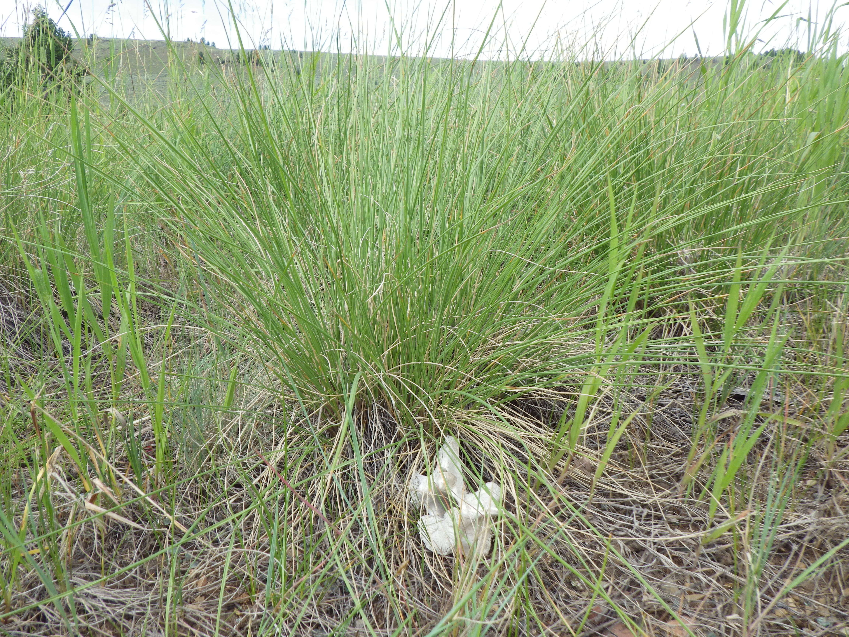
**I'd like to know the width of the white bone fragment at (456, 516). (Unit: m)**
0.088

